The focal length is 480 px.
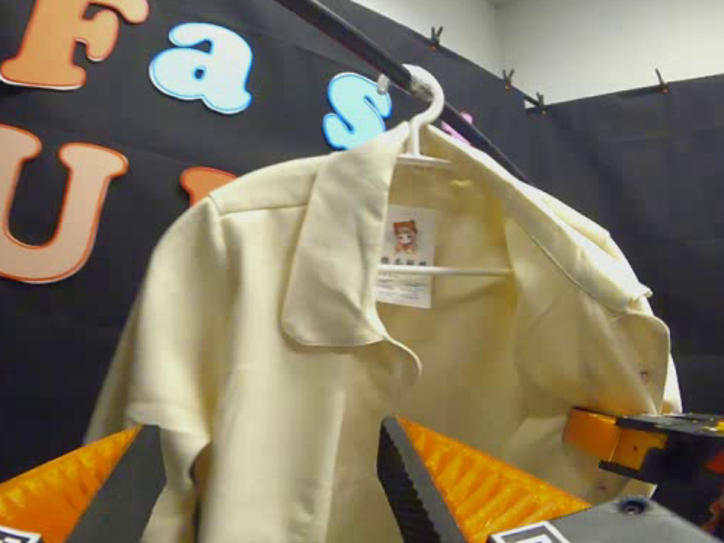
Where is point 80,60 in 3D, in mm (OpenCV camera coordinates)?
(-518, -448, 673)

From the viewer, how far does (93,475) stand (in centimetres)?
10.2

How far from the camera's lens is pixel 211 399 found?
10.91 inches

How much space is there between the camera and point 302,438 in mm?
284

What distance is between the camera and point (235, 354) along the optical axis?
11.10 inches

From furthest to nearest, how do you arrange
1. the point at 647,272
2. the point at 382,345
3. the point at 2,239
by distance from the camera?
the point at 647,272 → the point at 2,239 → the point at 382,345

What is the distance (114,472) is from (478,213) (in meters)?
0.316

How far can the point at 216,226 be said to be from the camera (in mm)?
301

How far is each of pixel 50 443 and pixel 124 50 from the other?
0.844 meters

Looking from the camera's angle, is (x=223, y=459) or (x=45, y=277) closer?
(x=223, y=459)

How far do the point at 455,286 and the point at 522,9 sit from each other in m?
2.856

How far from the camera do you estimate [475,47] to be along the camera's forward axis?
216.8cm

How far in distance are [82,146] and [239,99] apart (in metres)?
0.345

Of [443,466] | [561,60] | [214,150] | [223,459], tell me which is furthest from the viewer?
[561,60]

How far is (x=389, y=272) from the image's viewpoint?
0.339 meters

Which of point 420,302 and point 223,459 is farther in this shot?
point 420,302

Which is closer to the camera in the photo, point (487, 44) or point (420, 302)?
point (420, 302)

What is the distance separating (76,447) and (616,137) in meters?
1.726

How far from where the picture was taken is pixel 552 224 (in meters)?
0.303

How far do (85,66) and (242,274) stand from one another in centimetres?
72.1

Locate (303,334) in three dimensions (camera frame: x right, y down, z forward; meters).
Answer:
(-0.037, 0.047, 0.298)

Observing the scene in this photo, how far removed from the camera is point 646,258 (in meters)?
1.372

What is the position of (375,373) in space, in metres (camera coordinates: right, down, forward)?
(0.011, 0.082, 0.325)
